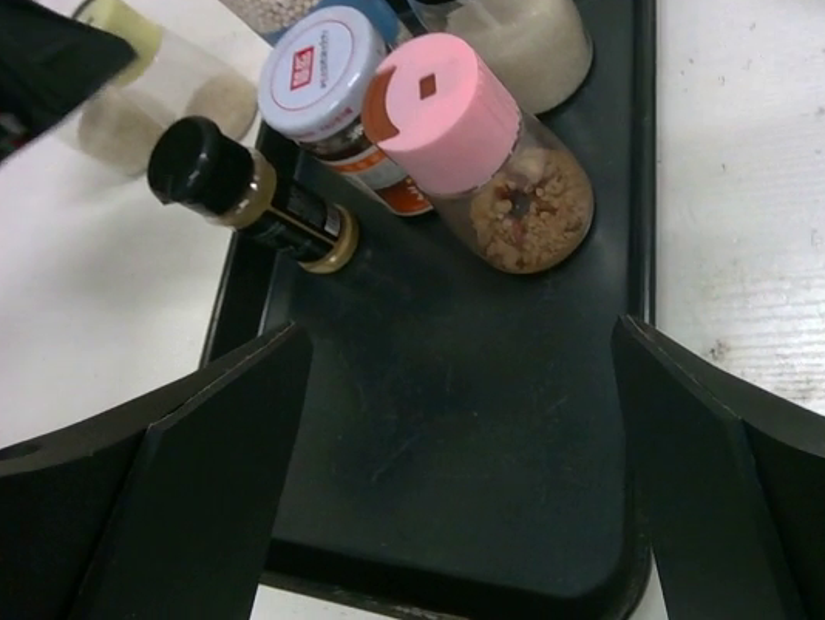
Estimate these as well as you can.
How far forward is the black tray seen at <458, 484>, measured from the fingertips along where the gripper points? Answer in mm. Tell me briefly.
Estimated 12 mm.
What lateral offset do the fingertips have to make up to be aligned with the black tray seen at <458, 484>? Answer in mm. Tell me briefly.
Should be 5 mm to the left.
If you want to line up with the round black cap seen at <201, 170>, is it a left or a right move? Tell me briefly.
For the round black cap seen at <201, 170>, it's left.
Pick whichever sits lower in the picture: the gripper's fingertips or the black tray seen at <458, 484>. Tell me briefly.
The black tray seen at <458, 484> is lower in the picture.
